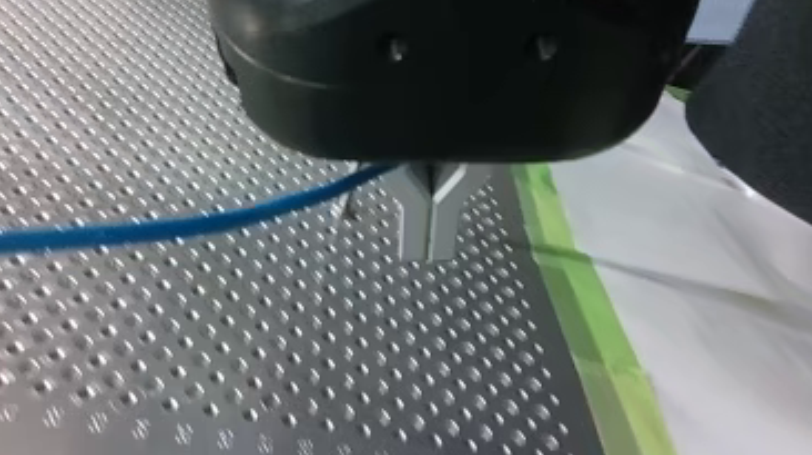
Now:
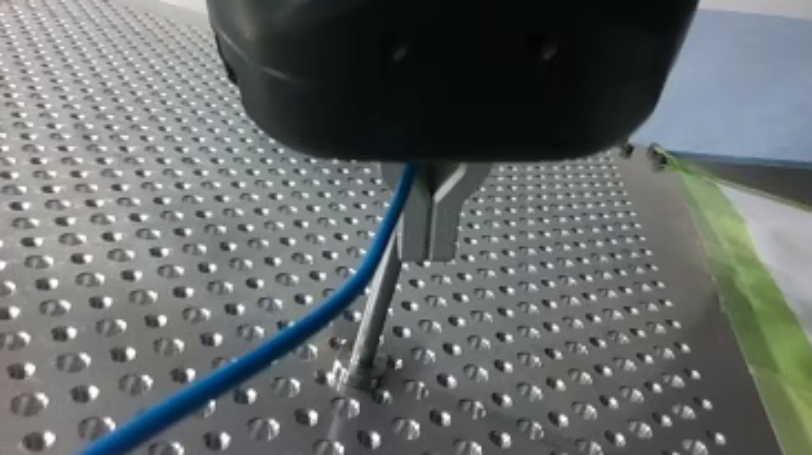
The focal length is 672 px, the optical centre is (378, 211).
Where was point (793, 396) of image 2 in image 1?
[534, 193]
